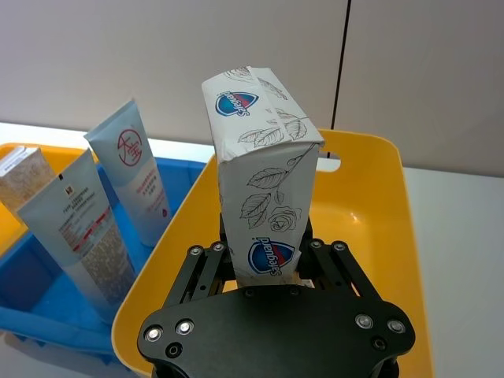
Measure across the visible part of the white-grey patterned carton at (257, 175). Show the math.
True size ≈ 3.5 cm
Endpoints: (219, 182), (315, 167)
Size in the image = √((315 - 219)² + (182 - 167)²) = 97 px
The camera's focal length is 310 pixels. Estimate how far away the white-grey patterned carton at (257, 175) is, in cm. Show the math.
Distance = focal length · true size / size in the image = 310 · 3.5 / 97 = 11.2 cm
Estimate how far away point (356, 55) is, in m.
0.42
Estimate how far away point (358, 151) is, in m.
0.36
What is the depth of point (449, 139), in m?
0.47
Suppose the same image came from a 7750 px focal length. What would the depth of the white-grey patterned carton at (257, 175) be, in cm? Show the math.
Distance = focal length · true size / size in the image = 7750 · 3.5 / 97 = 279.6 cm
